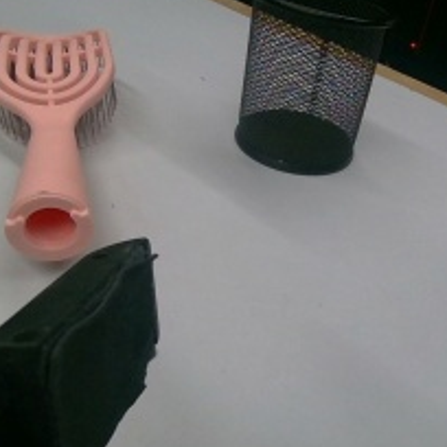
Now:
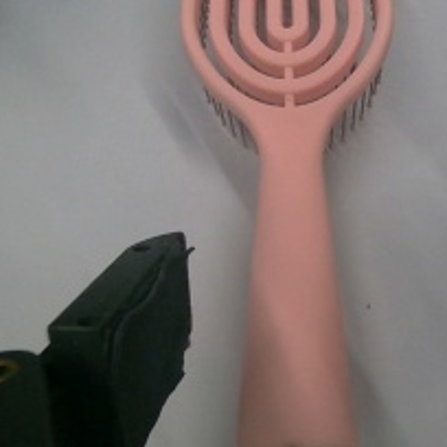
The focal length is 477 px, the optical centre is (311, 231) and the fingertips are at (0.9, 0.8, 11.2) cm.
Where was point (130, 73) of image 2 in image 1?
out of view
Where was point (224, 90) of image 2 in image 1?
[6, 99]
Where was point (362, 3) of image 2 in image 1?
[96, 64]
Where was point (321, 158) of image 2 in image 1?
[73, 131]
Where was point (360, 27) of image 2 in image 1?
[95, 71]
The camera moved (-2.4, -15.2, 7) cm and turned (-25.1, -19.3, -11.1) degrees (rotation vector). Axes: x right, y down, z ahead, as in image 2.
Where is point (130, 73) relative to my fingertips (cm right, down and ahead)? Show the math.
In image 1: out of view, so can't triangulate
Estimated depth ~ 19.0 cm
Right of the camera = (x - centre x) * depth / focal length = (130 - 311) * 19.0 / 477 = -7.2 cm
Down from the camera = (y - centre y) * depth / focal length = (73 - 231) * 19.0 / 477 = -6.3 cm
From the fingertips = (right, down, depth) - fingertips = (-7.2, -6.3, 19.0) - (0.9, 0.8, 11.2) = (-8.1, -7.1, 7.8) cm
Between the fingers? no
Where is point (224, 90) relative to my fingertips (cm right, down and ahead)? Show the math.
In image 1: (6, 99)
Lens distortion: small
With the camera's turn undone = (6, 99) rotated by (25.1, 19.3, 11.1) degrees = (204, -185)
Disparity in y = -185 - 90 = -275 px
Pixels from centre = -185 - 231 = -416 px
Depth = (focal length * move down - pixels from centre * move ahead) / disparity = (477 * (-15.2) - (-416) * 7) / (-275) = (-7250.4 - (-2912)) / (-275) = -4338.4 / (-275) = 15.8 cm
Right of the camera = (x - centre x) * depth / focal length = (224 - 311) * 15.8 / 477 = -2.9 cm
Down from the camera = (y - centre y) * depth / focal length = (90 - 231) * 15.8 / 477 = -4.7 cm
From the fingertips = (right, down, depth) - fingertips = (-2.9, -4.7, 15.8) - (0.9, 0.8, 11.2) = (-3.8, -5.5, 4.6) cm
Between the fingers? no
